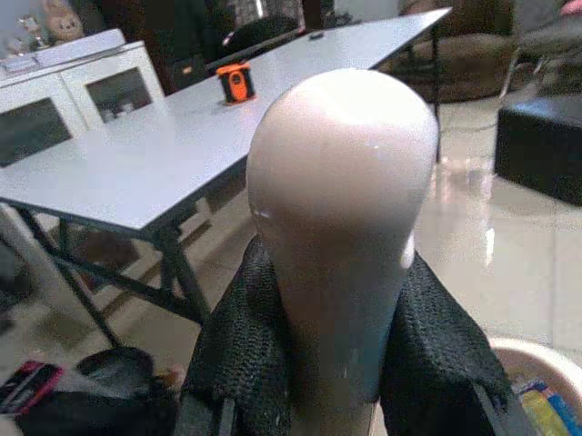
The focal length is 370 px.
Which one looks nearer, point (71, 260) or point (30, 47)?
point (71, 260)

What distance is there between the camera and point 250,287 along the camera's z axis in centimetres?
6.6

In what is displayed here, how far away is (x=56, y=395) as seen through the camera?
692 millimetres

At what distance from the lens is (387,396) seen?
0.07 metres

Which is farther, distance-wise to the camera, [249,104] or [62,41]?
[62,41]

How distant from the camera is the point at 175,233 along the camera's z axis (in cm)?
50.7

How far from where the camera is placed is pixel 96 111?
1.14 m

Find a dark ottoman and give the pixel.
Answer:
(546,146)

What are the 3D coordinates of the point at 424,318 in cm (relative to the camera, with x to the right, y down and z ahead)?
(2.1, 1.6, 6.1)

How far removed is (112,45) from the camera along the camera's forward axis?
1136 mm

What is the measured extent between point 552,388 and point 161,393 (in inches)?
30.14

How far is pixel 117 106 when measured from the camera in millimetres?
1198

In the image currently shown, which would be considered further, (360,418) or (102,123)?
(102,123)

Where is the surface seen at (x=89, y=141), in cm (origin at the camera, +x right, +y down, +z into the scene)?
(-47.5, -18.1, 84.7)

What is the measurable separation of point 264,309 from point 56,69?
1257 millimetres

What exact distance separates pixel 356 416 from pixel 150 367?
924mm

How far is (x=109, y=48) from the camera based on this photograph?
1131 millimetres

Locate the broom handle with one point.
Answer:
(341,182)

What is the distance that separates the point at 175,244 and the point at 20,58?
85.7 centimetres
